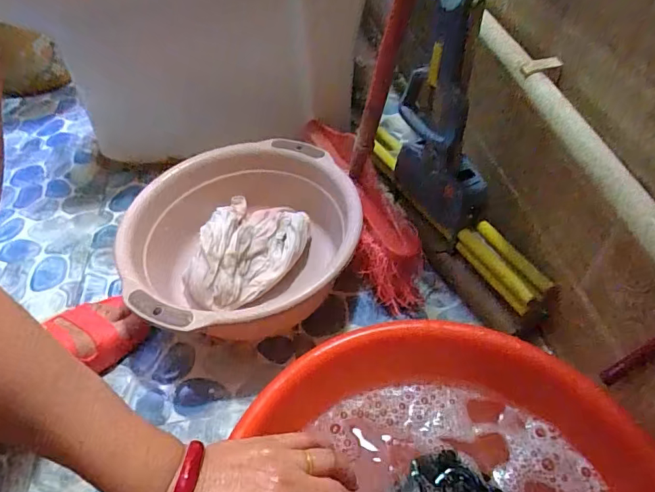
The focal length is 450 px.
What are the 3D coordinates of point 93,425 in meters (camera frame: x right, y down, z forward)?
(-0.154, 0.118, 0.295)

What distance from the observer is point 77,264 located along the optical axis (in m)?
0.69

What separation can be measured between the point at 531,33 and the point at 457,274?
0.29m

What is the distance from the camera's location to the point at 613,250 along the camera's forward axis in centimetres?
40.2

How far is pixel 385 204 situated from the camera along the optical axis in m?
0.57

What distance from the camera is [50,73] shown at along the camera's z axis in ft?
3.37

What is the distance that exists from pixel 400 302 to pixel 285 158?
0.876 feet

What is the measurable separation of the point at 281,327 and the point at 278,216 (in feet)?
0.53

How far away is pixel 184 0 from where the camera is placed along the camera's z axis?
63.2 centimetres

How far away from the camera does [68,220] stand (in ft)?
2.46

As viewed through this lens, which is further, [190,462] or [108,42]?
[108,42]

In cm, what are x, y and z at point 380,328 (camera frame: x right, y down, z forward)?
(5.1, 7.9, 42.9)

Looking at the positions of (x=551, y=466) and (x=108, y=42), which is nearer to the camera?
(x=551, y=466)

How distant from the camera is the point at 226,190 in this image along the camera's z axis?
0.69 m

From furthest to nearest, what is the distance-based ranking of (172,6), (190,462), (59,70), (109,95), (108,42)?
(59,70) > (109,95) > (108,42) > (172,6) > (190,462)

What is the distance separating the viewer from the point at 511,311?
521 mm

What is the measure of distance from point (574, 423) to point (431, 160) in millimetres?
318

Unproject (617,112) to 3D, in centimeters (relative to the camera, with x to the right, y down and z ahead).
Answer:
(23.8, -11.0, 36.8)

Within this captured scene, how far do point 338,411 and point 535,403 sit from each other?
0.19 m

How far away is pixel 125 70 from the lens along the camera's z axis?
0.80 metres

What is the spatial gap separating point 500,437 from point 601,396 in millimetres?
97

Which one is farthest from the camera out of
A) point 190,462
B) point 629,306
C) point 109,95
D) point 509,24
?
point 109,95

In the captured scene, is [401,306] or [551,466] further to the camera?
[401,306]
